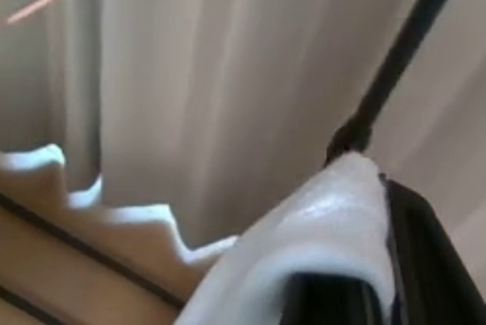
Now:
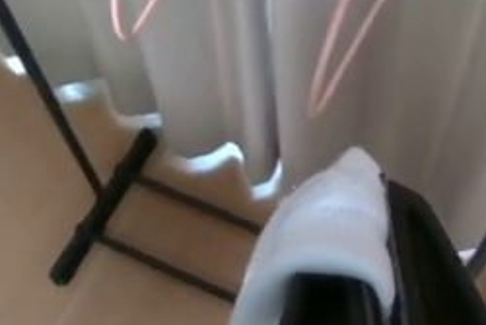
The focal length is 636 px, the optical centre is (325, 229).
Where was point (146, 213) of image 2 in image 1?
out of view
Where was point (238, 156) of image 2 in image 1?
[59, 160]
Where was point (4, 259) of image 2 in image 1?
out of view
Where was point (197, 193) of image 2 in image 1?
[5, 191]
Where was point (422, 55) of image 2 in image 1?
[245, 80]
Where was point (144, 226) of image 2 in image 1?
out of view
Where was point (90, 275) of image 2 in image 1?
out of view
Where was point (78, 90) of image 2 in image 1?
out of view
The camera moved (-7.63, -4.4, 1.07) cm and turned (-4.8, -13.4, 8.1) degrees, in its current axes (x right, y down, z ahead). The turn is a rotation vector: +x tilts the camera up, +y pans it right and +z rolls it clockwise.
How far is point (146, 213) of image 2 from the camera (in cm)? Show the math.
Match in image 1: out of view, so can't triangulate
Estimated depth ≈ 144.2 cm
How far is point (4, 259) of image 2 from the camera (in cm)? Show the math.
Match in image 1: out of view, so can't triangulate
Estimated depth ≈ 138.2 cm
